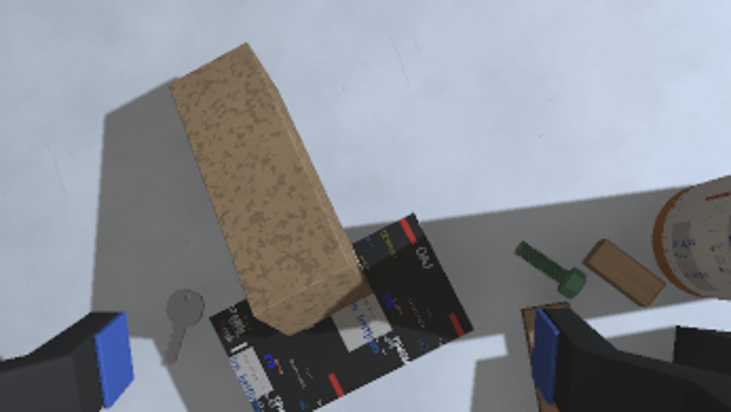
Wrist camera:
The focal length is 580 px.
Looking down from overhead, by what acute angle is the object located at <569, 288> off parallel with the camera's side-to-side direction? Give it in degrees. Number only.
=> 35
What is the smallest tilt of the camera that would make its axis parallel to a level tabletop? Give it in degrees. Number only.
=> 82
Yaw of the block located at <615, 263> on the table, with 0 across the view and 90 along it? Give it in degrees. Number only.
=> 38
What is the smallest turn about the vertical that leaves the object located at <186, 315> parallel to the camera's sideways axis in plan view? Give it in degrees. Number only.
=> 72
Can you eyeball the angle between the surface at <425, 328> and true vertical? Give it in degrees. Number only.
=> 90
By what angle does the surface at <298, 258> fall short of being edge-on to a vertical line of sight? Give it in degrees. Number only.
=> 70
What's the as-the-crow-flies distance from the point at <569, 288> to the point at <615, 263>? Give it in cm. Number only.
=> 3
